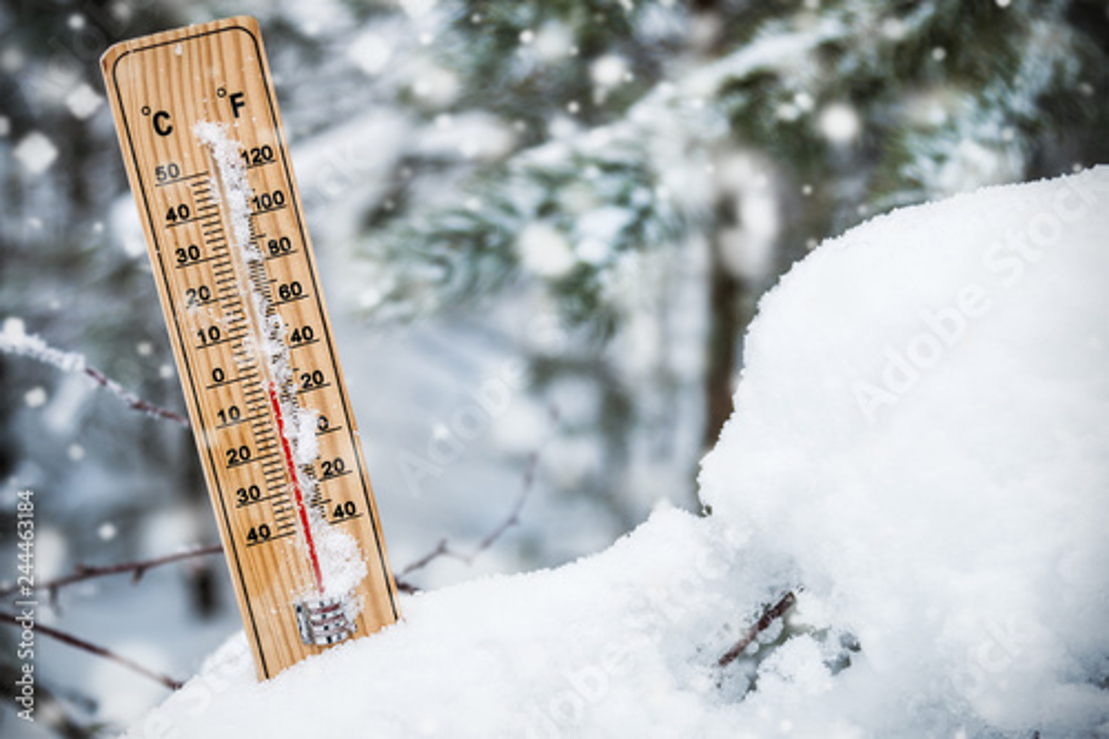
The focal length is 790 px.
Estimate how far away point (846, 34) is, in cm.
38.8
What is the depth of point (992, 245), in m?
0.194
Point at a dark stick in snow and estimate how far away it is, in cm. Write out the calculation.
Position in the image: (757, 629)
Edge pixels: (719, 664), (792, 593)
Span in the image = sqrt((792 - 719)^2 + (664 - 593)^2) = 102 px
True span: about 2.5 cm
Distance = focal length * true span / span in the image = 790 * 2.5 / 102 = 19.4 cm
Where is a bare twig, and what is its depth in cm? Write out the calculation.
Position in the image: (134, 398)
Edge pixels: (85, 371), (187, 427)
Span in the image = sqrt((187 - 85)^2 + (427 - 371)^2) = 116 px
True span: about 4.0 cm
Distance = focal length * true span / span in the image = 790 * 4.0 / 116 = 27.2 cm
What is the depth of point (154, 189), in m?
0.219
